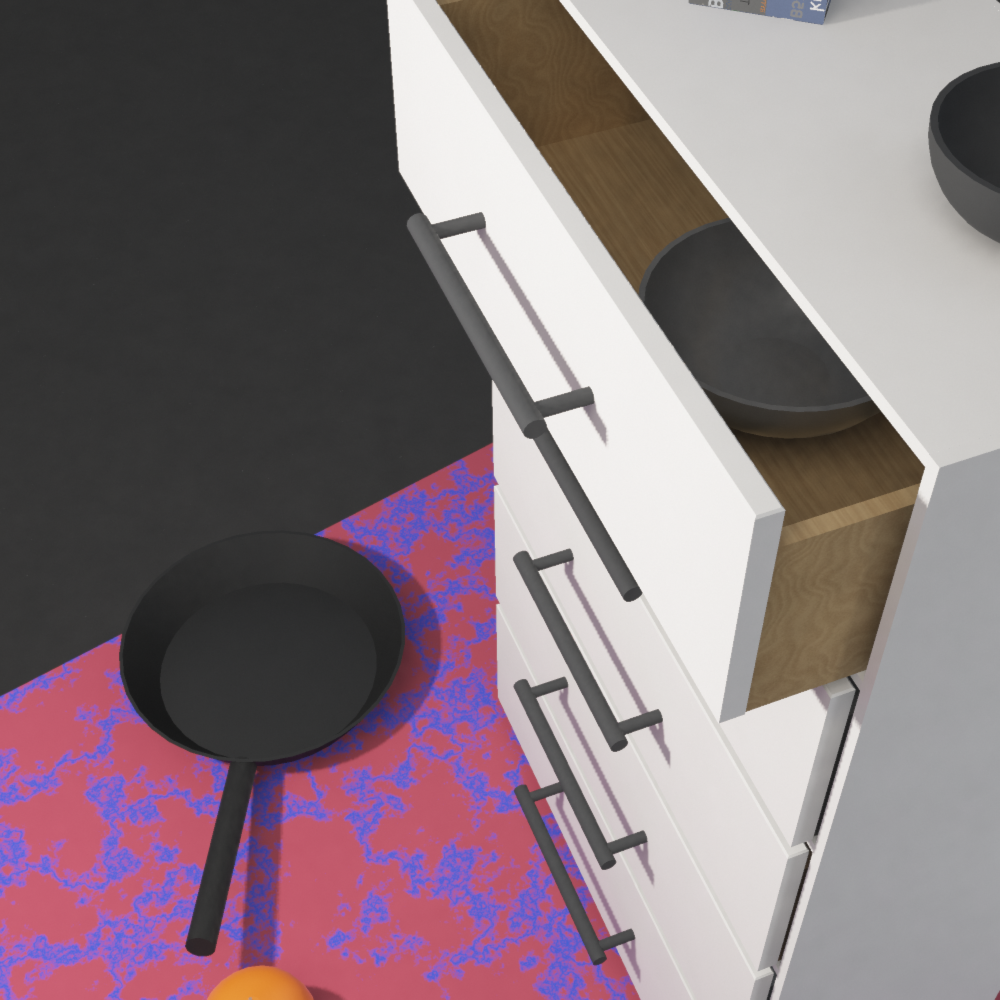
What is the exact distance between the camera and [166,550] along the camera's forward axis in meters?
2.26

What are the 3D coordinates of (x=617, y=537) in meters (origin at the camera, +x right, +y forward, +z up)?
(0.052, 0.688, -0.017)

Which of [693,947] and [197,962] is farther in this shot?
[197,962]

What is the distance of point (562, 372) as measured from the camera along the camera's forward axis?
695 mm

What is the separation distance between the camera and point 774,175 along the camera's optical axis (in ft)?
2.12

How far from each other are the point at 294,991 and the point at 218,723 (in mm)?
285

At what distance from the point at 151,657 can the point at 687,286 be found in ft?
2.38

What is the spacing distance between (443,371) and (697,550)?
6.325 feet

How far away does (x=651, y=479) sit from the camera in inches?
24.53

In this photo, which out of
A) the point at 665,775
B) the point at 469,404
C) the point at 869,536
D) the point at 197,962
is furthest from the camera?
the point at 469,404

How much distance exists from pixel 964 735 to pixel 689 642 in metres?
0.16

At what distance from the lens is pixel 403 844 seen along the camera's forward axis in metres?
1.23

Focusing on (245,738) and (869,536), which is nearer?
(869,536)

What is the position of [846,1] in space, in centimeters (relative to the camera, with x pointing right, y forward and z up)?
(16.4, 73.5, 23.7)

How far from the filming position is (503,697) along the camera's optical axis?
4.219 ft

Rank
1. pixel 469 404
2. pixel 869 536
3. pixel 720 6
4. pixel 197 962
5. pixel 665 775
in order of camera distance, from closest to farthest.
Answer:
pixel 869 536
pixel 720 6
pixel 665 775
pixel 197 962
pixel 469 404

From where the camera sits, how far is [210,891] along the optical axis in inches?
44.34

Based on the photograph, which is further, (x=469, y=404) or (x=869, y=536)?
(x=469, y=404)

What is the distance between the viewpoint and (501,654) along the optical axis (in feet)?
4.09

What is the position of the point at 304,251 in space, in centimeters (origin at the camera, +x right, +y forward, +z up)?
(-34.2, 270.6, 43.4)

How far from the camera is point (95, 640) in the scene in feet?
7.07

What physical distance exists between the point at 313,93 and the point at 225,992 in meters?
2.26
